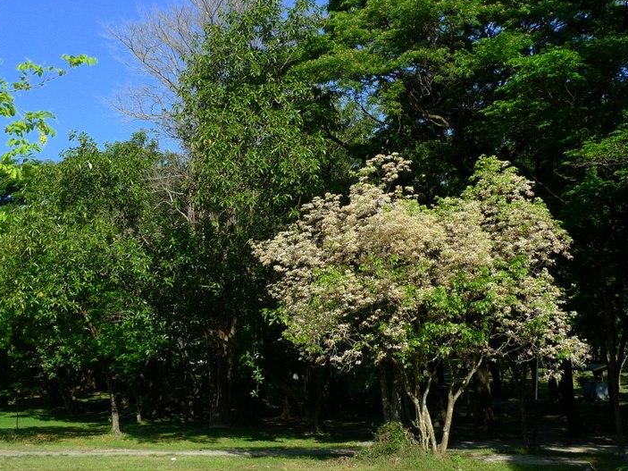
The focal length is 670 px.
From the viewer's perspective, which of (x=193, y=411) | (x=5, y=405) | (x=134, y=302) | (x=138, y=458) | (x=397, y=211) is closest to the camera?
(x=397, y=211)

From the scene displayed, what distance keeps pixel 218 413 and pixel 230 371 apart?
5.25 feet

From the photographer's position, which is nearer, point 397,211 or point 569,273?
point 397,211

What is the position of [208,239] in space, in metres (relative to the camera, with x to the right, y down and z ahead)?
(-2.83, 0.12, 18.20)

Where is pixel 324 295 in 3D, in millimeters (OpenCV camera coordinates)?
(200, 1109, 12476)

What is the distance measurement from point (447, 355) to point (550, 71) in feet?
20.3

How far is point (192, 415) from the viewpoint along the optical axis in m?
30.3

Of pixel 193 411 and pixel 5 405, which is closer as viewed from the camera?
pixel 193 411

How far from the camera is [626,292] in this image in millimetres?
25016

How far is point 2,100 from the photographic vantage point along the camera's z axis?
714 cm

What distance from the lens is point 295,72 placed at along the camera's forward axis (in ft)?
60.2

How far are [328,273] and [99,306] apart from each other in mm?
10106

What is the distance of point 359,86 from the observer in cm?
1721

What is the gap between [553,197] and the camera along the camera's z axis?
1700 cm

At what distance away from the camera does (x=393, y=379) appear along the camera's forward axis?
16.0 metres

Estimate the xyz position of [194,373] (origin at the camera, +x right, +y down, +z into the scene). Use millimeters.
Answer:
(-5237, 6024, 29618)

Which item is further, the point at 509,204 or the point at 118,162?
the point at 118,162

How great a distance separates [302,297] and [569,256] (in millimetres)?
5259

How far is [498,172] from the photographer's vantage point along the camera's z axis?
1410 centimetres

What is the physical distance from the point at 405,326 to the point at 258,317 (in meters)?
6.30

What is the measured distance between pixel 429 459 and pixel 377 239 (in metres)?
4.31

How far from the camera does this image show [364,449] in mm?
13748

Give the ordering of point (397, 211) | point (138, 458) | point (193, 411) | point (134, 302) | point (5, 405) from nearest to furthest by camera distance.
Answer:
point (397, 211) < point (138, 458) < point (134, 302) < point (193, 411) < point (5, 405)
